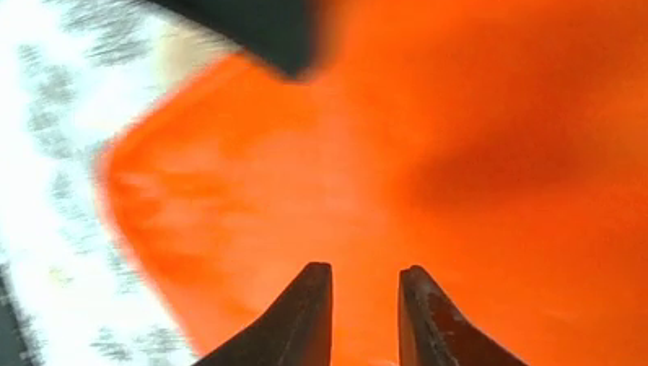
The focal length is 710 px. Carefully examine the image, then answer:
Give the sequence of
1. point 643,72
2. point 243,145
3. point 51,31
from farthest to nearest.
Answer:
point 51,31
point 243,145
point 643,72

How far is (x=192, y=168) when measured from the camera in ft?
0.684

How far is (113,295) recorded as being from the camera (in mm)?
293

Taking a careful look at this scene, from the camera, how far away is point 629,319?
19.9cm

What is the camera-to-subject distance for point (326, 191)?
0.204m

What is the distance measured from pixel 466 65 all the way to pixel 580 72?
31 mm

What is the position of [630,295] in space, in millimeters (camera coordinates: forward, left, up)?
(197, -89, -32)

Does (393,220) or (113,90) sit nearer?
(393,220)

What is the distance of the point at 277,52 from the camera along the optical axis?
190 mm

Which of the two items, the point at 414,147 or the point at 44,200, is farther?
the point at 44,200

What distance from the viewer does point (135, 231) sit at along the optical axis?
0.216 metres

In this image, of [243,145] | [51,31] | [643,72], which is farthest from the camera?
[51,31]

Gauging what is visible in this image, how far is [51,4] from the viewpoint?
0.272 meters

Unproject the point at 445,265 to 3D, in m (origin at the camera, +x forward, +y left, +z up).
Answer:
(0.204, -0.036, -0.024)

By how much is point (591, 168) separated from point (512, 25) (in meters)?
0.046

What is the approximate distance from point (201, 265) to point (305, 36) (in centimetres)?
7.7

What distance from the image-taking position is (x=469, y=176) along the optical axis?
0.198 metres

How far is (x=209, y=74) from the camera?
20.2cm

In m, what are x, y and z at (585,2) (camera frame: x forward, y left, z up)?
(0.183, -0.069, 0.048)

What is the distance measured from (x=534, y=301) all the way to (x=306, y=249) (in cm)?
6.9

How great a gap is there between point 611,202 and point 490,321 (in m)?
0.049

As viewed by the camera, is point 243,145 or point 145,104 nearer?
point 243,145

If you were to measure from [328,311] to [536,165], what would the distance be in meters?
0.087
